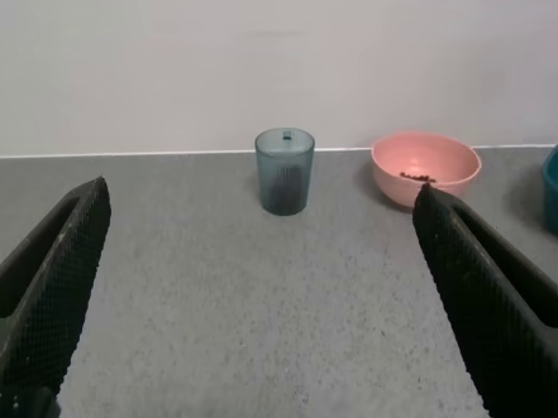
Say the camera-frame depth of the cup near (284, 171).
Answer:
Roughly 22.7 inches from the viewpoint.
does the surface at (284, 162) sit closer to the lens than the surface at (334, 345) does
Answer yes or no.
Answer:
no
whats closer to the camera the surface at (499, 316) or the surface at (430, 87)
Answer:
The surface at (499, 316), by the look of it.
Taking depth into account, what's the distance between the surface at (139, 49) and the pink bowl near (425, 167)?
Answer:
Around 20.0 inches, point to point.
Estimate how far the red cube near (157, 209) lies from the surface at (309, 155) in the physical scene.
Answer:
I don't see the red cube anywhere in the frame.
